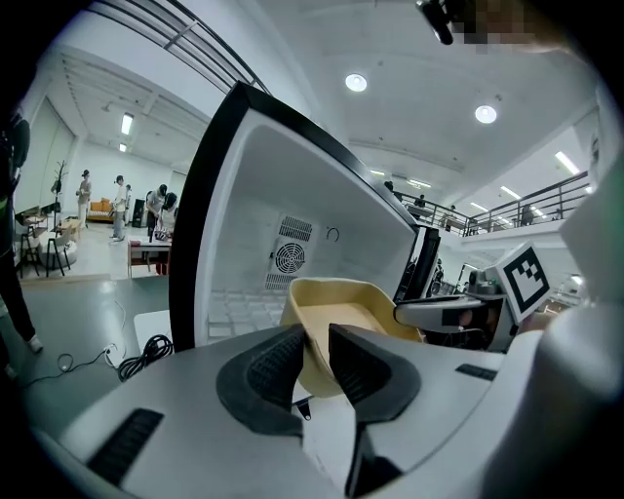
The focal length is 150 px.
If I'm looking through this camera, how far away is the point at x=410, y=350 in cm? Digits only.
6.1
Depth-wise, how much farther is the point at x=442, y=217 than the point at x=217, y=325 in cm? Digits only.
395.0
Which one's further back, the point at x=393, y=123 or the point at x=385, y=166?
point at x=385, y=166
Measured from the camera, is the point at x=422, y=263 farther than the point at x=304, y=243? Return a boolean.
false
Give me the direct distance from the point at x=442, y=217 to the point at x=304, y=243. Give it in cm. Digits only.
595.5
